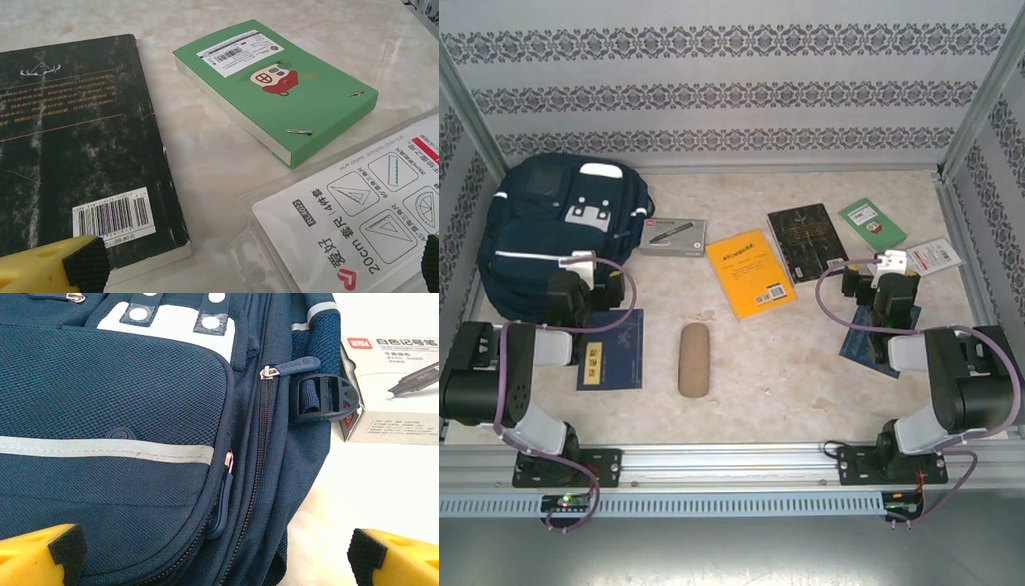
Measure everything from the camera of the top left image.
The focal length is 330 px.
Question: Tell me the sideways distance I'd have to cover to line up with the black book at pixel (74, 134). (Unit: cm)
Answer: left by 12.1cm

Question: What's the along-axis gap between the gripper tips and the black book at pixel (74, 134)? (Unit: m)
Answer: around 0.115m

